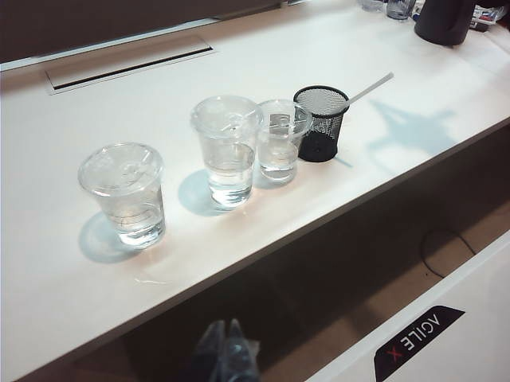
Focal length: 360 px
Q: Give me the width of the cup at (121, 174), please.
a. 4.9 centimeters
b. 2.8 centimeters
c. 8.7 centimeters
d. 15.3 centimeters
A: c.
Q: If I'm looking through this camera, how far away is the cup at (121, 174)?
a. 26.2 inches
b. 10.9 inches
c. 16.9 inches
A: c.
